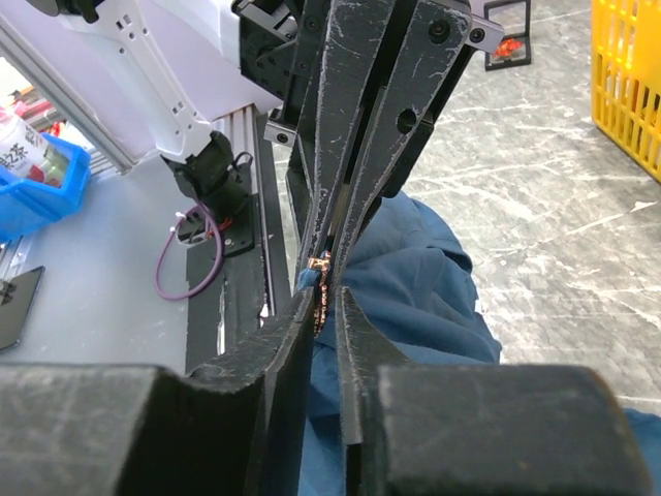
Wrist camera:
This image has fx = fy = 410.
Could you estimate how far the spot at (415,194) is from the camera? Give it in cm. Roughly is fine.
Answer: 56 cm
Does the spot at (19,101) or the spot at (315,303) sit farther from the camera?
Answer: the spot at (19,101)
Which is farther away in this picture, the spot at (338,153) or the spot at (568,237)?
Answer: the spot at (568,237)
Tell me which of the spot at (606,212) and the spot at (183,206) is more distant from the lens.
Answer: the spot at (183,206)
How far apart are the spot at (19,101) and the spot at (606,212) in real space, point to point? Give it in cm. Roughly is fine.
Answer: 160 cm
